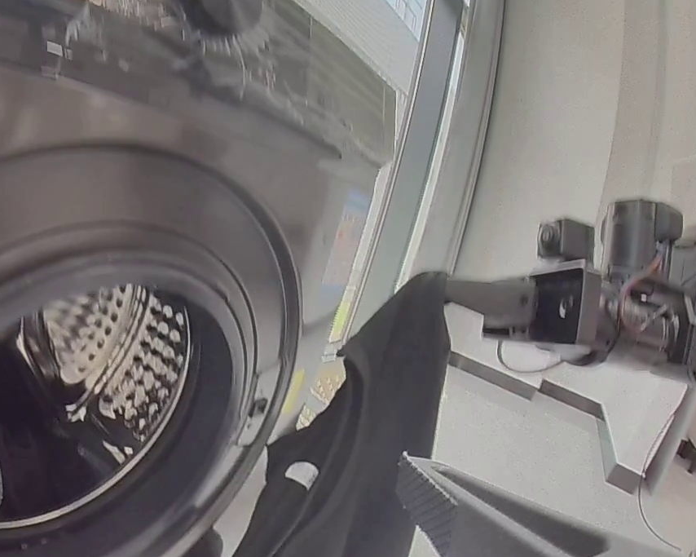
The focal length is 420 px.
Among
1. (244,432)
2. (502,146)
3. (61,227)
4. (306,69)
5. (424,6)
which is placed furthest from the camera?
(502,146)

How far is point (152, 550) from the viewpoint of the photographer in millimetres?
366

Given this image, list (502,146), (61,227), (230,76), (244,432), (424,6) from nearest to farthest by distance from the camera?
(61,227) < (230,76) < (244,432) < (424,6) < (502,146)

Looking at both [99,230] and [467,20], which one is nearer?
[99,230]

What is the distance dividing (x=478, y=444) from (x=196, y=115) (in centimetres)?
175.8

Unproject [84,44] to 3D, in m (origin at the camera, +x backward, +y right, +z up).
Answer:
(-0.156, -0.118, 0.114)

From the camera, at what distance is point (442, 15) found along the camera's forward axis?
200.5cm

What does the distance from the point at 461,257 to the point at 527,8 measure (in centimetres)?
148.7

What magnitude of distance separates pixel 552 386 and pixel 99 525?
8.885ft

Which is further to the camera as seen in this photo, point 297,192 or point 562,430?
point 562,430

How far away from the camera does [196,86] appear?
8.86 inches

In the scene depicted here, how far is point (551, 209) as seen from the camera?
7.553 feet

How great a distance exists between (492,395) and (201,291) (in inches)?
89.77

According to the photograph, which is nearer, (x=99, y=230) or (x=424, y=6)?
(x=99, y=230)

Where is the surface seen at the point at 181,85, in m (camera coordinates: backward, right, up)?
(-0.216, -0.090, 0.112)

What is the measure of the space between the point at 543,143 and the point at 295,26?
2351 millimetres

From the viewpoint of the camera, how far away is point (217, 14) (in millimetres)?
204

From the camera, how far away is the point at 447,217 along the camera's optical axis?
2.255m

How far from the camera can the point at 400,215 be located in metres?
2.155

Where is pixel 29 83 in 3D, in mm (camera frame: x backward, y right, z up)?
(-142, -138, 91)

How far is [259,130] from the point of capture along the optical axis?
287 mm

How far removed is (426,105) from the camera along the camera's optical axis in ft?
6.854

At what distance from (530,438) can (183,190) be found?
80.68 inches
